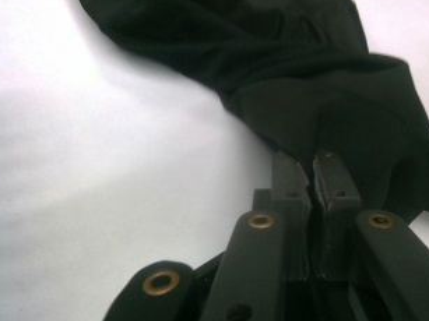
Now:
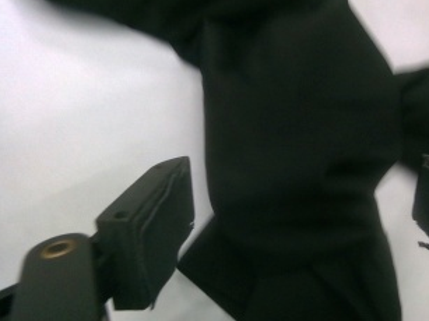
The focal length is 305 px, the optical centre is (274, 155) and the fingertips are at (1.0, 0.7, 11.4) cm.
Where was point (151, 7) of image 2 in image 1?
[211, 61]
